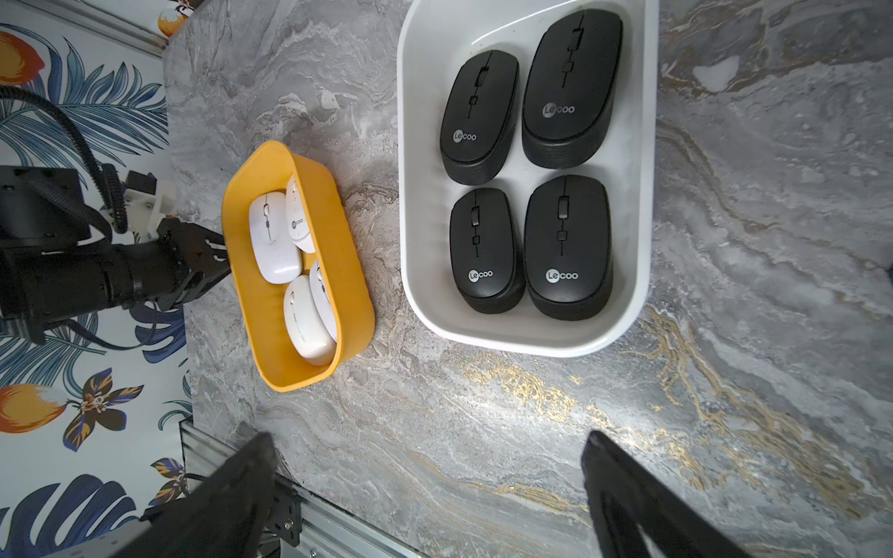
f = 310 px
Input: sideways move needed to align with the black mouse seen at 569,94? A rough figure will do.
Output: Estimate: 3 in to the right.
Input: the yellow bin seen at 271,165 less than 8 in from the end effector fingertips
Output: no
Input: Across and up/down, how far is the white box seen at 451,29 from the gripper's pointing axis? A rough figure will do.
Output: Move the gripper 1 in to the right and 5 in up.
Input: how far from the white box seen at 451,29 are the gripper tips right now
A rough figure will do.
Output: Looks like 11 in.
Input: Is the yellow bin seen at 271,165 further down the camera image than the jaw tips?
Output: No.
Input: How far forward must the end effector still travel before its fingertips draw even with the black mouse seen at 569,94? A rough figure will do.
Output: That'd be 7 in.
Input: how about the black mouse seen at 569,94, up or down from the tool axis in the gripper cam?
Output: Up.
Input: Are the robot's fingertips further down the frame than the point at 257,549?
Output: No.
